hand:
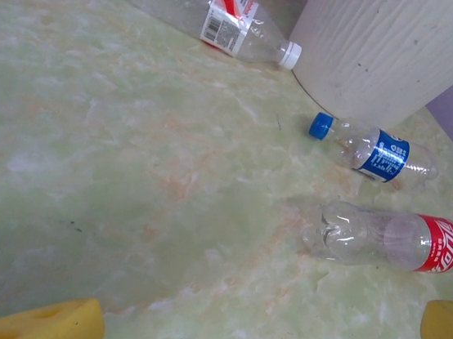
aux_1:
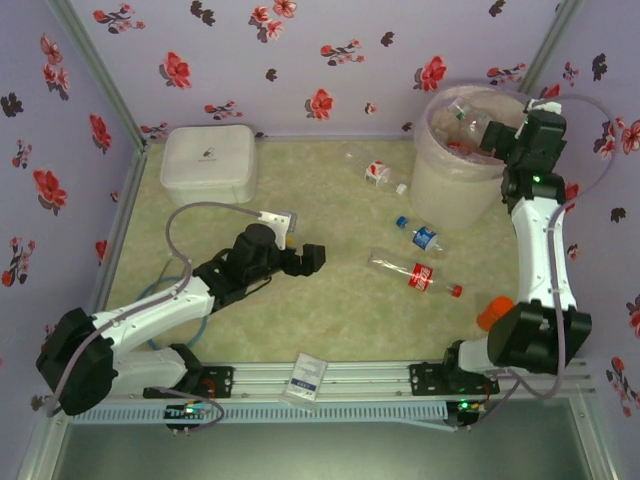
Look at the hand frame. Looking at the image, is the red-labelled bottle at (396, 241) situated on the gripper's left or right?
right
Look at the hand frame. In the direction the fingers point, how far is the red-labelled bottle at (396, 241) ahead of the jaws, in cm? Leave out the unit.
17.8
